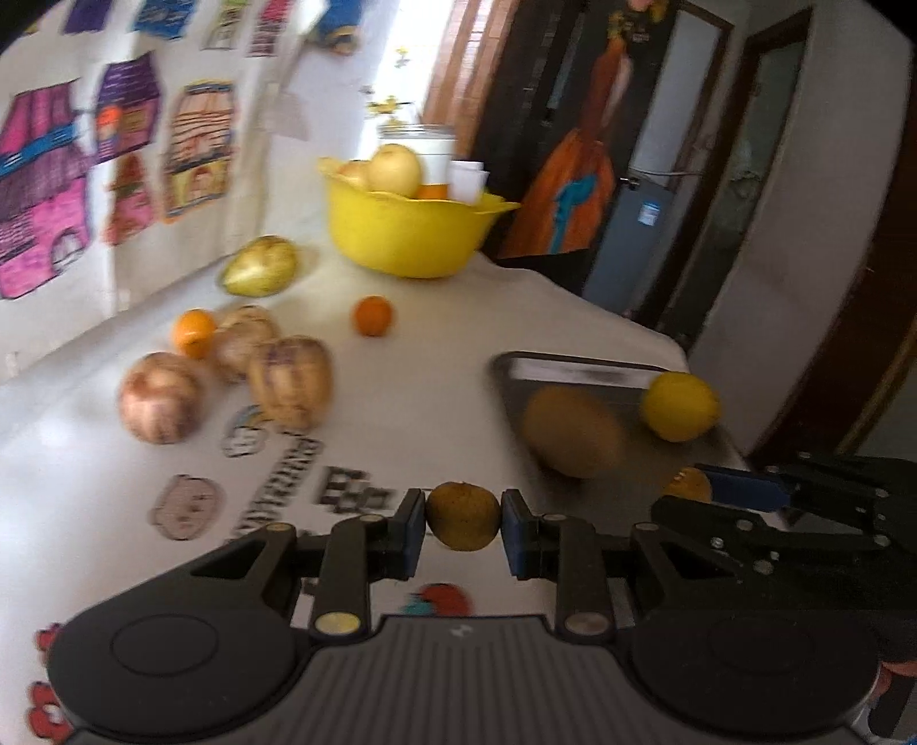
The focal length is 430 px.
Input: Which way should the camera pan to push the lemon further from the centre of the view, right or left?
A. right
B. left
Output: B
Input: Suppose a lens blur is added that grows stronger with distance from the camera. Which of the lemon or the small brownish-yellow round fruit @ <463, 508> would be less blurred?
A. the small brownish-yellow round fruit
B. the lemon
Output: A
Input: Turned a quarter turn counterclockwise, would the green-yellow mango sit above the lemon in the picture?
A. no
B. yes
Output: A
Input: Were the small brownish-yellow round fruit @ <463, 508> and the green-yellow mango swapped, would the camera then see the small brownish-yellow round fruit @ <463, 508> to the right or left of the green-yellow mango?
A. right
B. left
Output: B
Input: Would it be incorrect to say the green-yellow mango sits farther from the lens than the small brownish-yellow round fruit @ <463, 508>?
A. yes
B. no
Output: B
